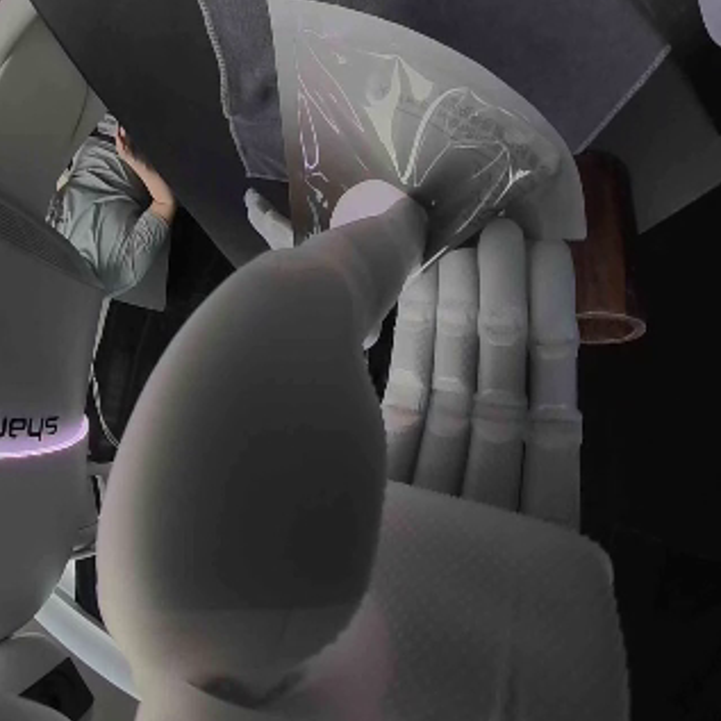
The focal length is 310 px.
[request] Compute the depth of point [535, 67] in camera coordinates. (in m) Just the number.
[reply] 0.140
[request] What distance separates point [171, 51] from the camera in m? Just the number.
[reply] 0.172
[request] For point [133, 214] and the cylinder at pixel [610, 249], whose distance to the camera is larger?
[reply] point [133, 214]
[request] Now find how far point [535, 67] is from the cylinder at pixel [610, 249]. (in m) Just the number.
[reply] 0.111
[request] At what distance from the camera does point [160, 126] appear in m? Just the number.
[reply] 0.262
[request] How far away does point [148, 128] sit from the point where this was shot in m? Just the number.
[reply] 0.265
